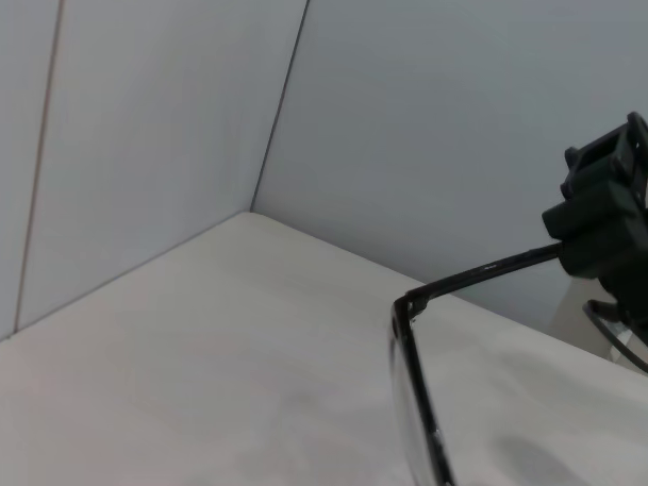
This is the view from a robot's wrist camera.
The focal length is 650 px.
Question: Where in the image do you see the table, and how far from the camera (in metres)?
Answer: column 192, row 339, 0.51 metres

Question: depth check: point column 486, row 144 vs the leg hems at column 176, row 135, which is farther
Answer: not in frame

